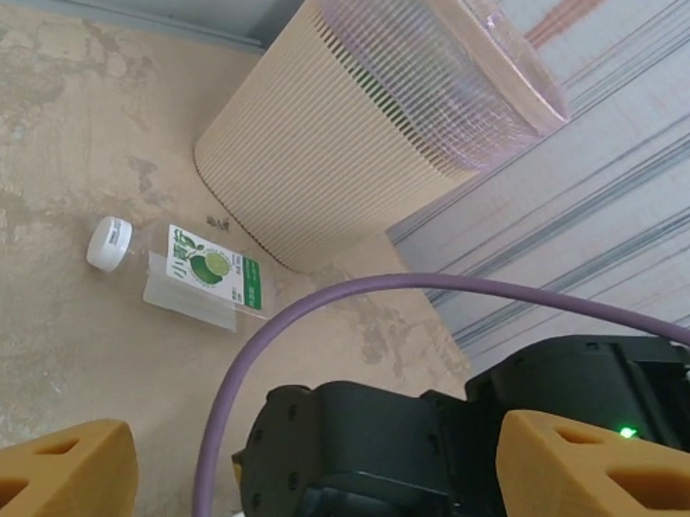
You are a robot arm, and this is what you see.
Prompt: If I drew a straight line from pixel <335, 157> to pixel <171, 192>, how long would it be, in inches? Digits only.
Response: 6.8

Prompt: Depth check: is pixel <265, 168> in front of pixel <160, 275> from the camera's point of view?
Response: no

Prompt: In terms of distance from the camera, does pixel <141, 355> exceed pixel <216, 213>?
Response: no

Prompt: What's the camera's distance to pixel <352, 211>, in inches? Digits only.
Response: 19.1

Prompt: how far away is pixel <171, 192> from the camera in this shot
Use inches. Digits only.
Response: 20.3

Prompt: camera to pixel <335, 157> distance pls
Use inches. Digits only.
Response: 17.9

